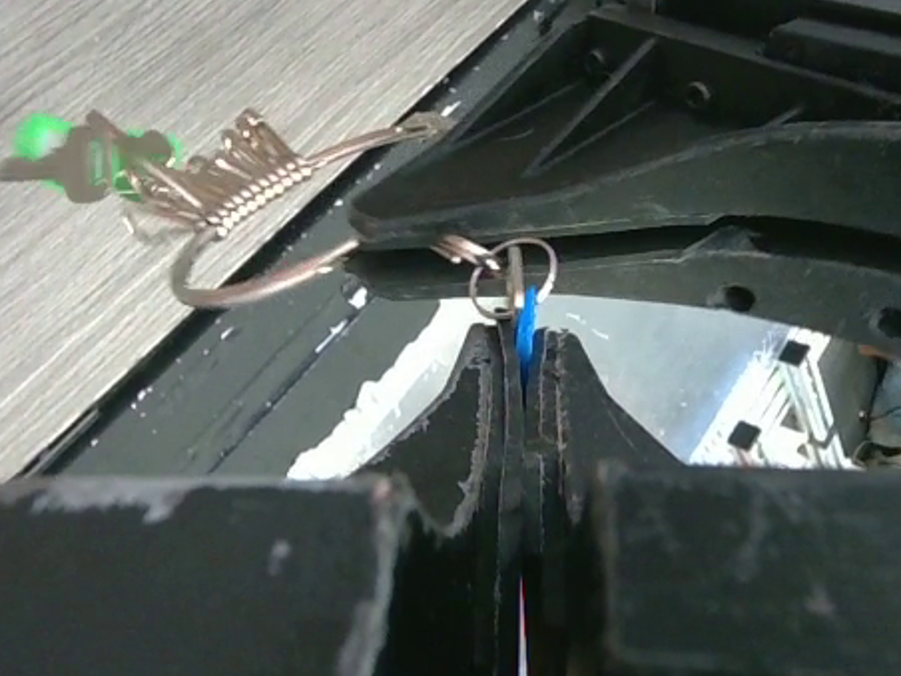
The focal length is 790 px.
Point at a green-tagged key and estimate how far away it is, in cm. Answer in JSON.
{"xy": [74, 158], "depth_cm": 33.6}
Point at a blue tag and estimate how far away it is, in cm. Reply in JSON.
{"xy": [527, 341], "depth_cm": 12.8}
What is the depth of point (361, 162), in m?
0.443
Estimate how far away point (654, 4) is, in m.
0.185
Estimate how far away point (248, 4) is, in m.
0.378
